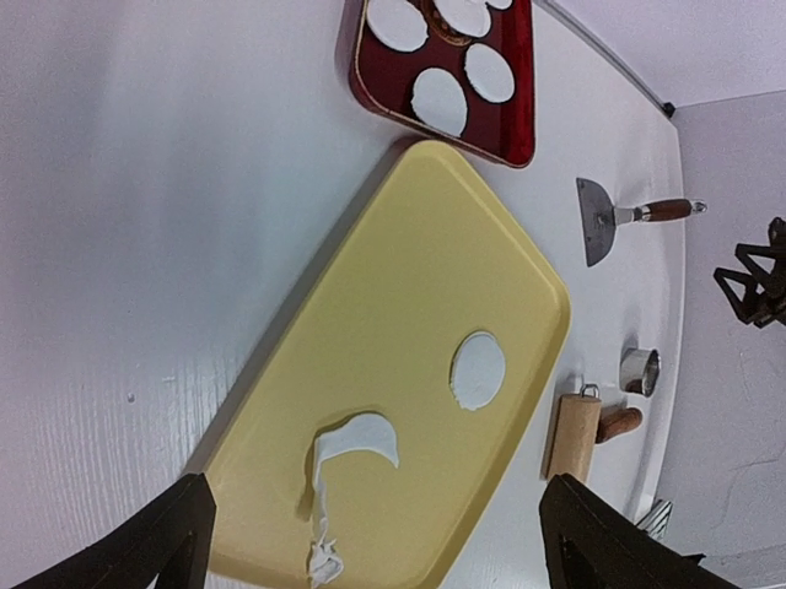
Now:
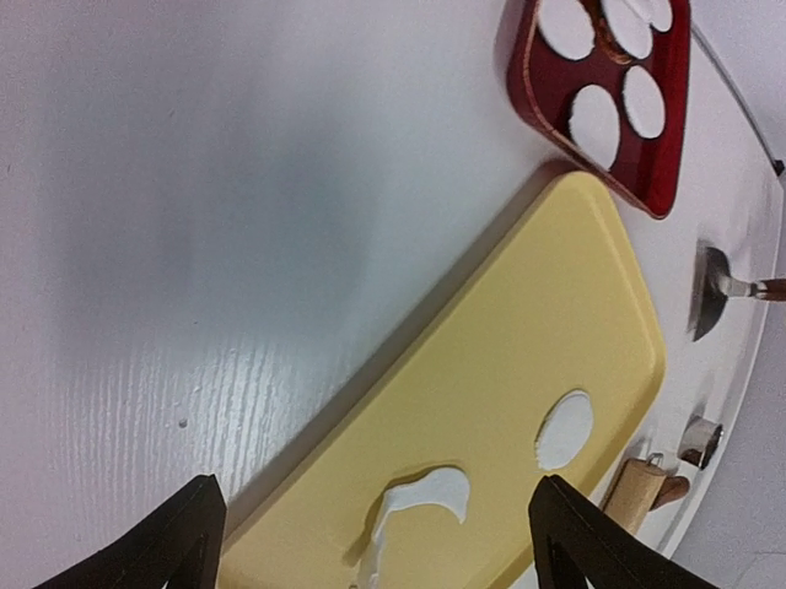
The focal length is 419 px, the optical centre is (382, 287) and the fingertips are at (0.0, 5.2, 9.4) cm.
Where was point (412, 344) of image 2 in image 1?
[302, 304]
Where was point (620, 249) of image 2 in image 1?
[486, 200]
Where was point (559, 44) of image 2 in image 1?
[392, 41]
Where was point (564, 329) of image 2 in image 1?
[447, 277]
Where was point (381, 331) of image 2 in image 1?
[276, 297]
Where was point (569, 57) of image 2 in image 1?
[404, 49]
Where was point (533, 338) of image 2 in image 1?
[417, 288]
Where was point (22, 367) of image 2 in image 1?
out of view
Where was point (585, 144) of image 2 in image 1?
[430, 118]
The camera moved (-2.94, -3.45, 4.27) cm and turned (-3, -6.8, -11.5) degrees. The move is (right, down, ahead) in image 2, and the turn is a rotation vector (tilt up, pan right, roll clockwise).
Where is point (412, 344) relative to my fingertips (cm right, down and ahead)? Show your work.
Same point in image 1: (302, 304)
Lens distortion: small
Without the rotation = (302, 304) rotated by (3, 6.8, 11.5) degrees = (353, 271)
Parallax in y = 271 - 344 = -73 px
Pixels from centre = 271 - 287 = -16 px
Depth = (focal length * move down - pixels from centre * move ahead) / parallax = (419 * (-3.45) - (-16) * 4.27) / (-73) = (-1445.55 - (-68.32)) / (-73) = -1377.23 / (-73) = 18.9 cm
Right of the camera = (x - centre x) * depth / focal length = (412 - 382) * 18.9 / 419 = 1.4 cm
Down from the camera = (y - centre y) * depth / focal length = (344 - 287) * 18.9 / 419 = 2.6 cm
From the fingertips = (right, down, depth) - fingertips = (1.4, 2.6, 18.9) - (0.0, 5.2, 9.4) = (1.4, -2.6, 9.5) cm
Between the fingers? no
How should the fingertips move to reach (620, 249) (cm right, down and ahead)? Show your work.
Same point in image 1: (486, 200)
Lens distortion: too large to triangulate
Depth: about 24.0 cm
Right of the camera: about 15.4 cm
Down from the camera: about -2.4 cm
From the fingertips = (right, down, depth) - fingertips = (15.4, -2.4, 24.0) - (0.0, 5.2, 9.4) = (15.4, -7.6, 14.6) cm
Between the fingers? no
